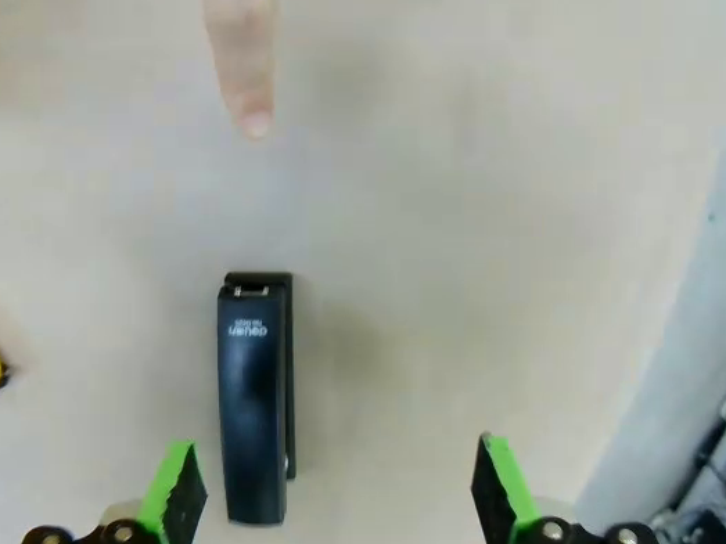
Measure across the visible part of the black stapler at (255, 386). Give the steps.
Physical size: about 12.0 cm
Edge pixels: (254, 273), (258, 525)
Size in the image = sqrt((258 - 254)^2 + (525 - 273)^2) = 252 px
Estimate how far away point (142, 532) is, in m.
0.091
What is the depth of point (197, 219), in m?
0.234
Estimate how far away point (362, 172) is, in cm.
22.7
